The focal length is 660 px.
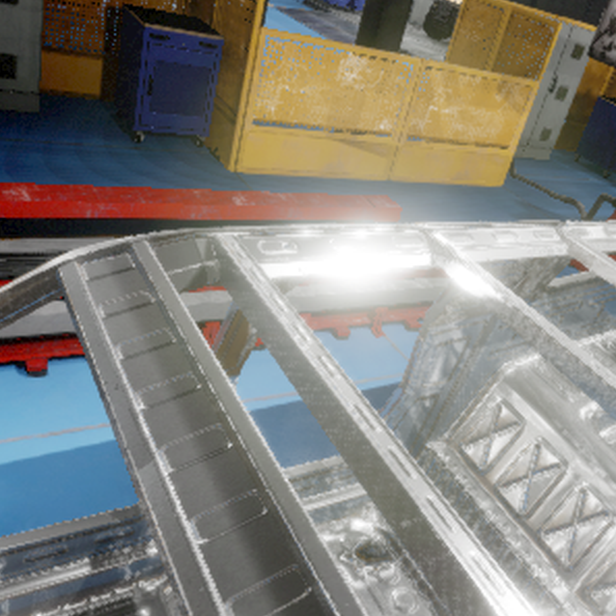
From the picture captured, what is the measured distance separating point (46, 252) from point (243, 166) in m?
3.24

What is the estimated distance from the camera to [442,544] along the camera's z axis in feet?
3.06

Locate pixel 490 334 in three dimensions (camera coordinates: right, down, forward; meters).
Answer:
(0.80, 0.11, 2.80)

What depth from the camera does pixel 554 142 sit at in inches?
430

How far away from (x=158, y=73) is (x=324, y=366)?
20.8ft

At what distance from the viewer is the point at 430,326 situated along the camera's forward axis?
8.44ft

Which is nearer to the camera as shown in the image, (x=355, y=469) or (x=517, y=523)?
(x=355, y=469)

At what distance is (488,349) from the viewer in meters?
2.85

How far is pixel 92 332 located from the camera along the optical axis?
1330 millimetres

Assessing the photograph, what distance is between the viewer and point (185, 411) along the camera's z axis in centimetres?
116

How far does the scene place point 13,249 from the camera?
418cm

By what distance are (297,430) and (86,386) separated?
1.18m

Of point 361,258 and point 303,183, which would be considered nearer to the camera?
point 361,258

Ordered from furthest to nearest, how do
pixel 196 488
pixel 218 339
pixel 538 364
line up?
pixel 538 364 → pixel 218 339 → pixel 196 488

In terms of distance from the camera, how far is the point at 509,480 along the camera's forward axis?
2.75 meters

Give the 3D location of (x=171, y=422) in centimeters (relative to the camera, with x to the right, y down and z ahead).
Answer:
(-22, 19, 115)

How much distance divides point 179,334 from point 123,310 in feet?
0.54

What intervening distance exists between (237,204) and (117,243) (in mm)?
3395

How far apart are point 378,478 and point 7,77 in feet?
23.3

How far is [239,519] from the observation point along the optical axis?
3.25 ft

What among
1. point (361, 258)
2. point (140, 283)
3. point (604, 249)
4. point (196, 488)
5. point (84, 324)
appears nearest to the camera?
point (196, 488)

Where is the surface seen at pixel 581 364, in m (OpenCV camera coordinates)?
(0.64, 0.13, 1.48)

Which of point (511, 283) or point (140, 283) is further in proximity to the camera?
point (511, 283)
